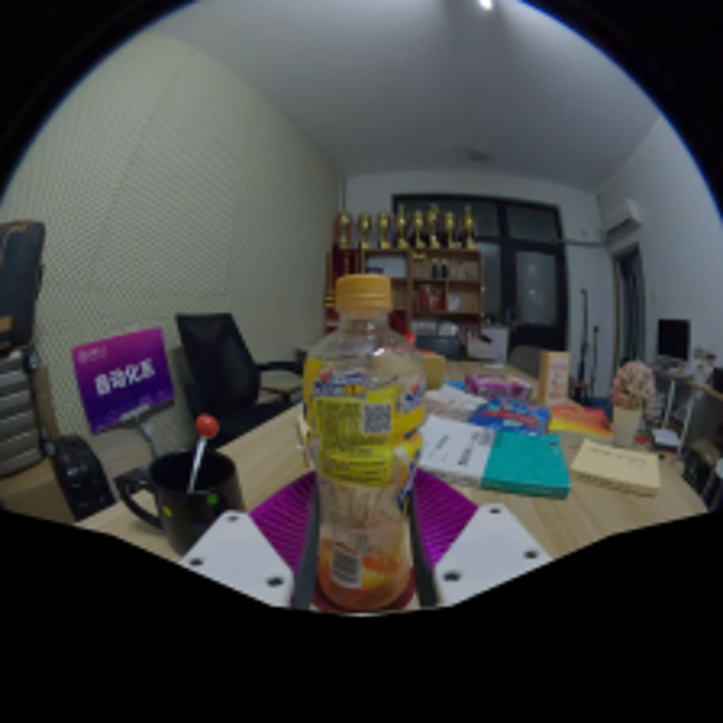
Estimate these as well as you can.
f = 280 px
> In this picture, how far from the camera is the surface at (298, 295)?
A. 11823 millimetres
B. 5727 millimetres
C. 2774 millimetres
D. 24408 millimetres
C
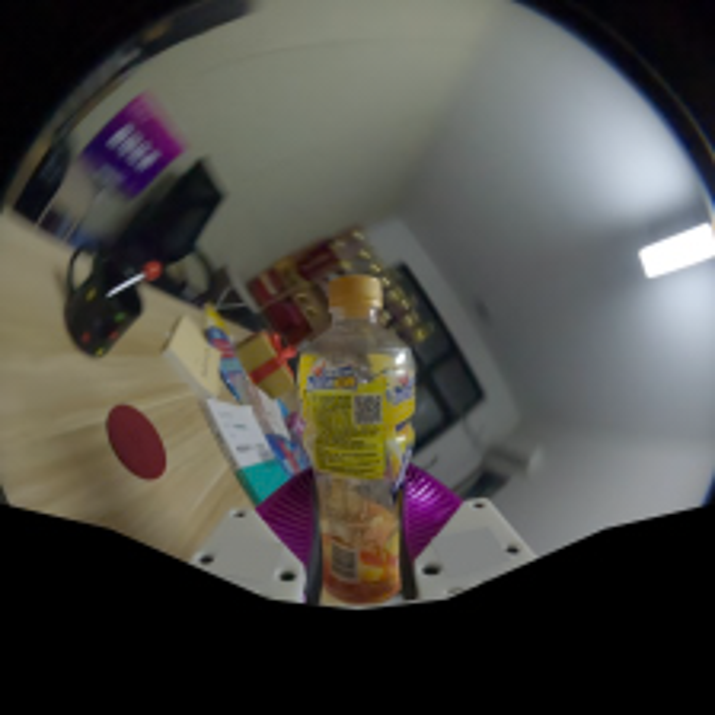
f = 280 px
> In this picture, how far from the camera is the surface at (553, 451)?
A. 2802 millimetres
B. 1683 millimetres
A
